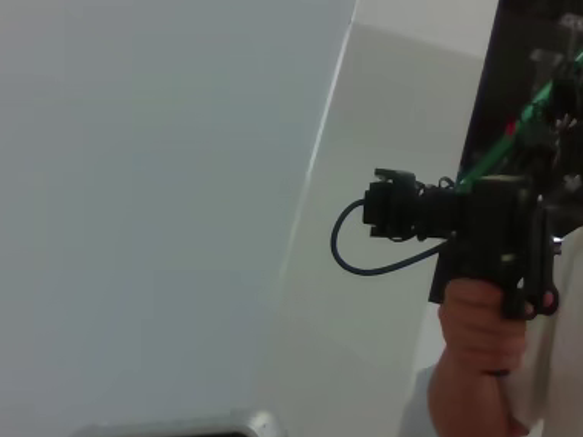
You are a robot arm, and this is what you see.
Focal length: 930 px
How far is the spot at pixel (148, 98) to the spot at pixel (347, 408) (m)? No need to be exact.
about 1.2 m

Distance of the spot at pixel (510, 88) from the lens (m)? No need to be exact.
about 5.7 m

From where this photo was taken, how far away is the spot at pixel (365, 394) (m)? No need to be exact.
about 1.9 m

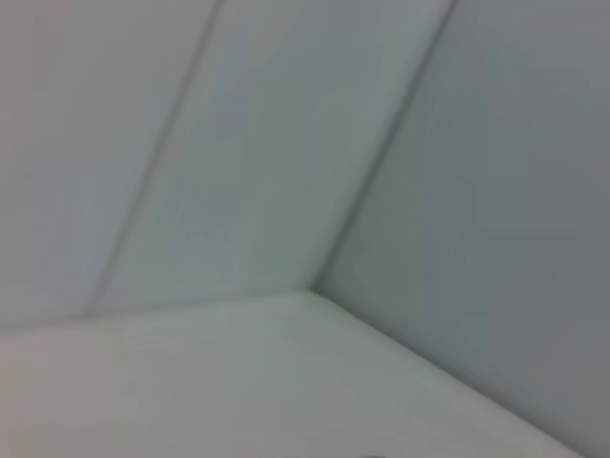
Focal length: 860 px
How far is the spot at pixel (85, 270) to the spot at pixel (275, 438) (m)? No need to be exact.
about 0.2 m

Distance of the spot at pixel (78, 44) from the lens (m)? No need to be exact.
about 0.5 m

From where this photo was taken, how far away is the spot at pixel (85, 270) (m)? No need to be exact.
about 0.6 m

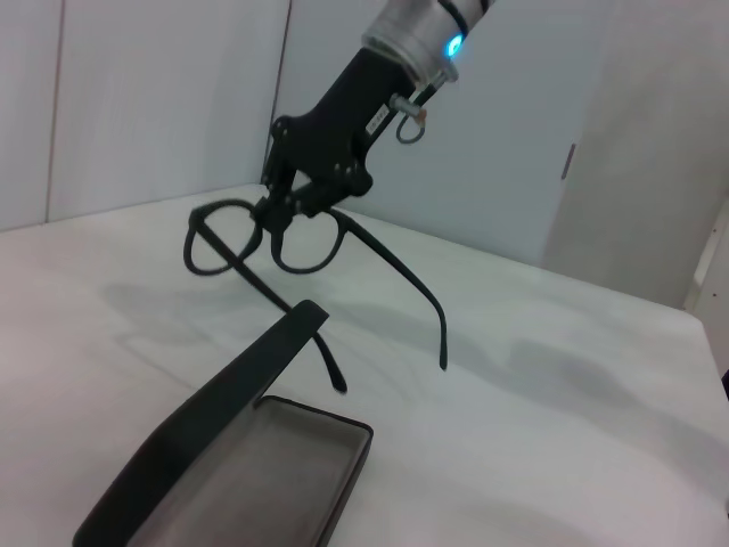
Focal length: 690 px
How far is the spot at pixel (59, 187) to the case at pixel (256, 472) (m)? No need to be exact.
about 0.4 m

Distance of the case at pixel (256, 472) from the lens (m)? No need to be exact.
about 0.3 m

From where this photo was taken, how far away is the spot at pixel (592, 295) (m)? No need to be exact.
about 0.8 m

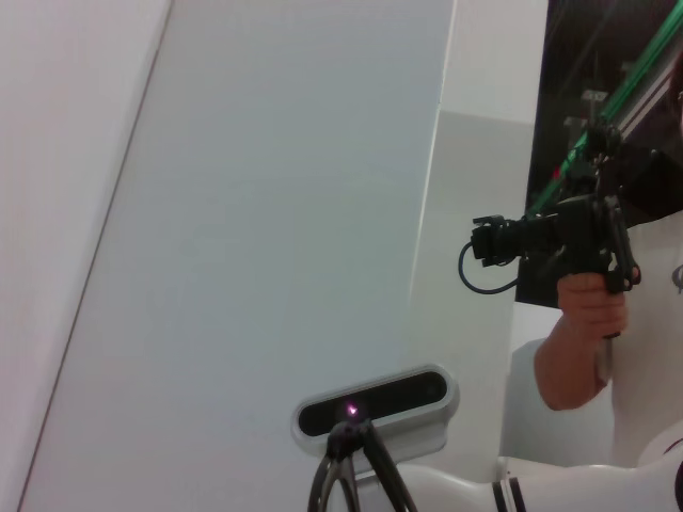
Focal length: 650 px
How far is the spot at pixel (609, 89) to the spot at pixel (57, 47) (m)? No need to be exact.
about 5.0 m

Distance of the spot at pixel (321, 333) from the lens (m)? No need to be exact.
about 0.8 m

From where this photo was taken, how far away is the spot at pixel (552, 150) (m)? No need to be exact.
about 5.5 m

